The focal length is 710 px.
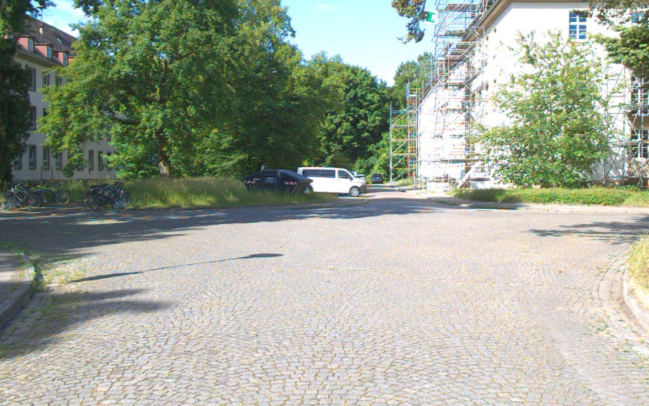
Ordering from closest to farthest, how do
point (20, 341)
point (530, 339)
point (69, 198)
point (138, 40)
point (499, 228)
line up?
1. point (530, 339)
2. point (20, 341)
3. point (499, 228)
4. point (69, 198)
5. point (138, 40)

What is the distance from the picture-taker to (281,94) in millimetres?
72656

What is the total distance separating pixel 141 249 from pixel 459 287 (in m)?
7.67

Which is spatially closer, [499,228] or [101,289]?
[101,289]

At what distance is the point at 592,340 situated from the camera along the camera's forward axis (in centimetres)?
658

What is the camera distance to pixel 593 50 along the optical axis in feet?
142

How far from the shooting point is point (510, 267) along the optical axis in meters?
11.4

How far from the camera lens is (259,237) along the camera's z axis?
55.0 feet

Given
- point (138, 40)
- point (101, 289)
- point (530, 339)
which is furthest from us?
point (138, 40)

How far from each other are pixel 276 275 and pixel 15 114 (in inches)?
1254

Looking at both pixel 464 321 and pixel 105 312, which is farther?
pixel 105 312

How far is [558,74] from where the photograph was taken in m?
37.1

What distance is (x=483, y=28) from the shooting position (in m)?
52.7

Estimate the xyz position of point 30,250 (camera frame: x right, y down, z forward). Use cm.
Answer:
(-616, 95, 1538)

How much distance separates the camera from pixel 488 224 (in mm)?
20132

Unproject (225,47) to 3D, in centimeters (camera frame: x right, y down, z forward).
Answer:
(-709, -1063, 5135)

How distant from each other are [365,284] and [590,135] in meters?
38.0

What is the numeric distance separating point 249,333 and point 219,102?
1832 inches

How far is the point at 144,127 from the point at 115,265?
46.6 meters

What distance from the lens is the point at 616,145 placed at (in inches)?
1553

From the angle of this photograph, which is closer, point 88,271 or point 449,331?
point 449,331

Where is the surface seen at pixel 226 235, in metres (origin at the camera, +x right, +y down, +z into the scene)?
(-2.35, 0.74, 17.29)

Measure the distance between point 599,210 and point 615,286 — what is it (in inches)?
697
